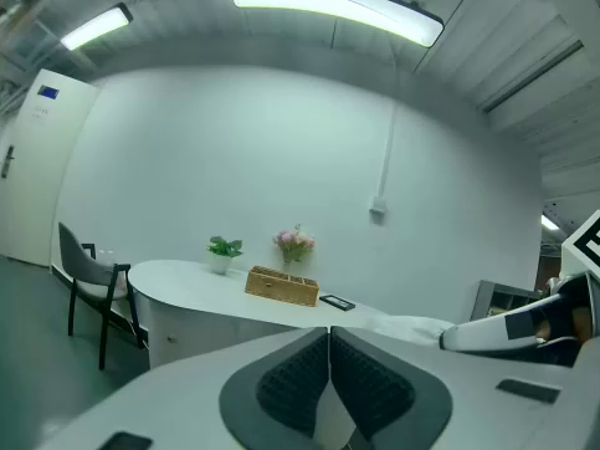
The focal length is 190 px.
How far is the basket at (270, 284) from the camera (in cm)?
84.4
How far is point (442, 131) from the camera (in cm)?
131.6
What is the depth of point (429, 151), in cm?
129.2
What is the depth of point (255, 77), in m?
1.12
